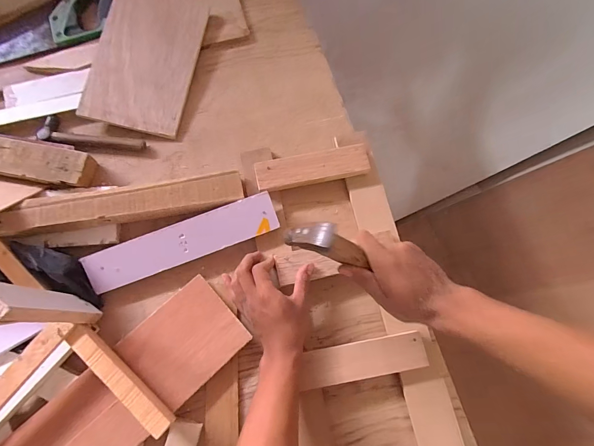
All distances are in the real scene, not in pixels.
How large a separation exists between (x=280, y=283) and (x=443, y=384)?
0.278m

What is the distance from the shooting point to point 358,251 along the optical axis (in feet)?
1.228

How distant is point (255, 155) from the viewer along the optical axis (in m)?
0.561

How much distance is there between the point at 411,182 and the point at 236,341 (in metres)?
0.869

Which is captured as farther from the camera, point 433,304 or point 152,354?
point 152,354

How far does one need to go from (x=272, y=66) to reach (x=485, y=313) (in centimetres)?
55.5

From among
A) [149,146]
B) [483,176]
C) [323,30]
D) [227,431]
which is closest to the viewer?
[227,431]

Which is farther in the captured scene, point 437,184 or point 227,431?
point 437,184

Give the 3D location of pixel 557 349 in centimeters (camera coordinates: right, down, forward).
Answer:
(23.8, 11.7, 30.5)

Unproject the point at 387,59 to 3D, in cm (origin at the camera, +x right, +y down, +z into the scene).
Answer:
(31.3, -57.3, 117.1)

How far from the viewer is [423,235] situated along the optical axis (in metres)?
1.057

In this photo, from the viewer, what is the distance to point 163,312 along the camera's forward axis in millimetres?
476

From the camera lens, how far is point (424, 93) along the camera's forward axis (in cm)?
108.1

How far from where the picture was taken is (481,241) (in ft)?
3.154

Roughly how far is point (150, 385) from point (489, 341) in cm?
43.7

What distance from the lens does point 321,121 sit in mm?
595

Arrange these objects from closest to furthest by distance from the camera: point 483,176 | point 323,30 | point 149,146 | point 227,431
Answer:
1. point 227,431
2. point 149,146
3. point 483,176
4. point 323,30

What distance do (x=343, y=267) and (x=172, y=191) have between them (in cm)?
29.5

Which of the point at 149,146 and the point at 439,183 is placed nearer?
the point at 149,146

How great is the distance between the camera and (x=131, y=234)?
0.525 m

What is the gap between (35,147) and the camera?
52.0 centimetres

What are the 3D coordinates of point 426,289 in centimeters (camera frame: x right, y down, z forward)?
(14.5, 7.6, 36.8)

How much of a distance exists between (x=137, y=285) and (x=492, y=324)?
484mm
